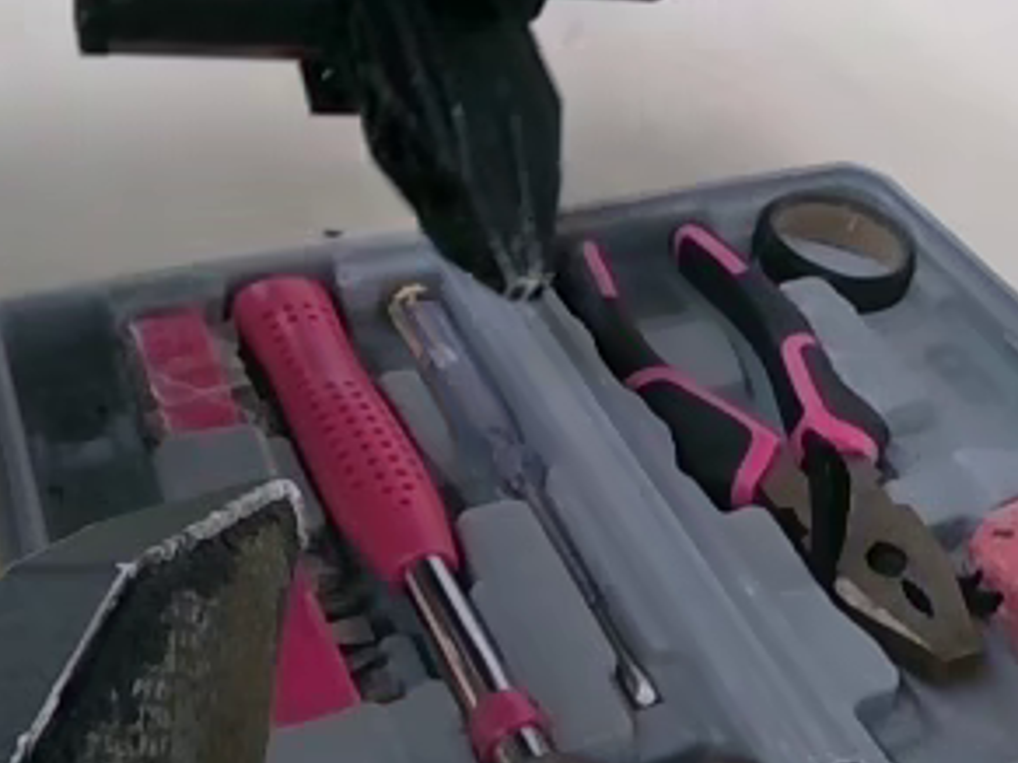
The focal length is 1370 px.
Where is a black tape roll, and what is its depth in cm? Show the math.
Position in the image: (837, 222)
Edge pixels: (759, 217), (909, 273)
Size in pixels = sqrt((909 - 759)^2 + (273 - 217)^2) = 160 px
Actual size: about 4.3 cm
Distance = focal length * actual size / size in pixels = 1370 * 4.3 / 160 = 36.8 cm
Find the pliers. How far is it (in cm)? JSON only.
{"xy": [869, 547], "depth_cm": 28.0}
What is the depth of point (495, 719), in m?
0.239
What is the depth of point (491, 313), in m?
0.329
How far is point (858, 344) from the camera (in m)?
0.334
